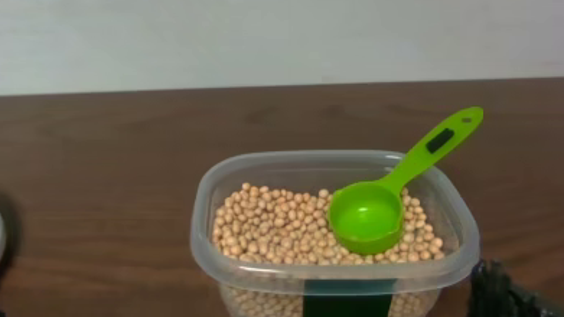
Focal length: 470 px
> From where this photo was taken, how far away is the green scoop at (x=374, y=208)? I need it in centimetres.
Seen from the camera, the green scoop at (x=374, y=208) lies at a depth of 29.8 centimeters.
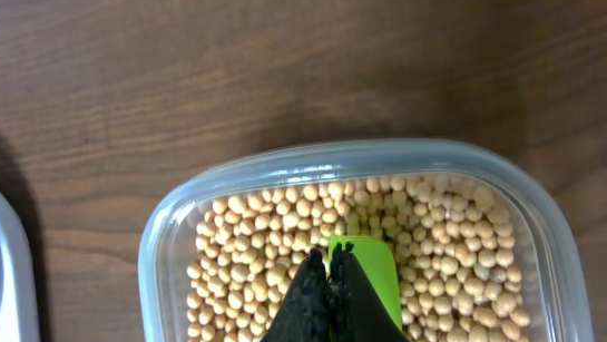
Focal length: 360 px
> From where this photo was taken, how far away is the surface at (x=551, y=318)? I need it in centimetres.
Seen from the camera, the surface at (x=551, y=318) lies at a depth of 11.2 centimeters.
